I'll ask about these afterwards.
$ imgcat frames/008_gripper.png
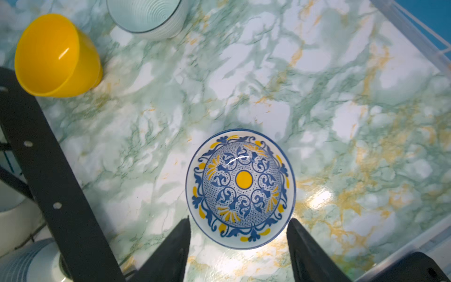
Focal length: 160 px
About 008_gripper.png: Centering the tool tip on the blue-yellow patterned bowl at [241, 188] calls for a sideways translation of 0.9 centimeters right.
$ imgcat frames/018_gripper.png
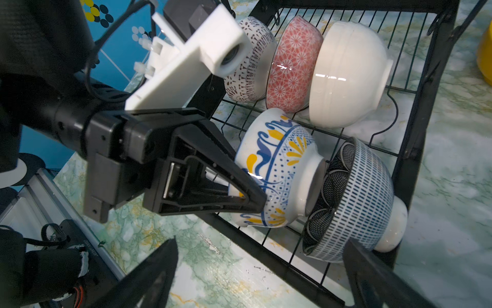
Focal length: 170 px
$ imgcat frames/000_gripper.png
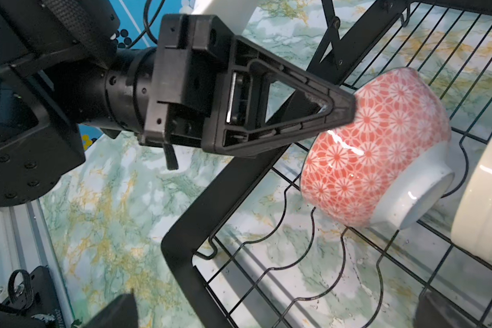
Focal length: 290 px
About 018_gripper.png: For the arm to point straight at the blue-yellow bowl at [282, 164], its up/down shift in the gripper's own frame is 1.6 centimeters up.
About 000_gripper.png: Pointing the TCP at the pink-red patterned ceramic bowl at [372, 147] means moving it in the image up.
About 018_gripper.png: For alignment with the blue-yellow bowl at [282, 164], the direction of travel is right.
